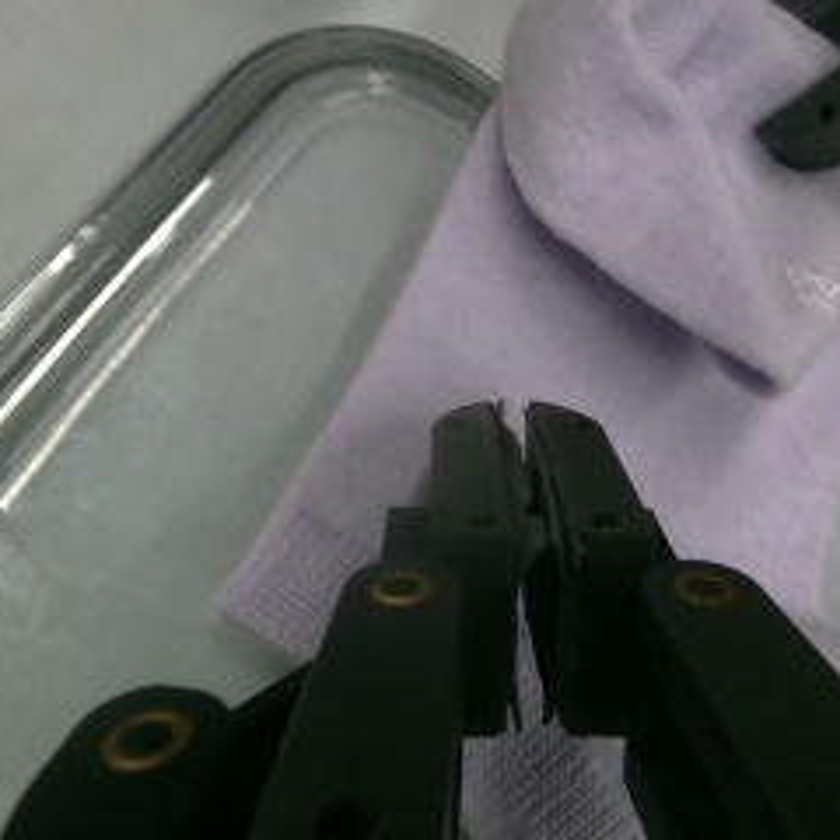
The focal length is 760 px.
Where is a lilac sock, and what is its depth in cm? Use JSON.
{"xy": [621, 292], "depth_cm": 12.2}
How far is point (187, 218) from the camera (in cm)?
11.5
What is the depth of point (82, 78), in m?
0.117
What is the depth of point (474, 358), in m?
0.108
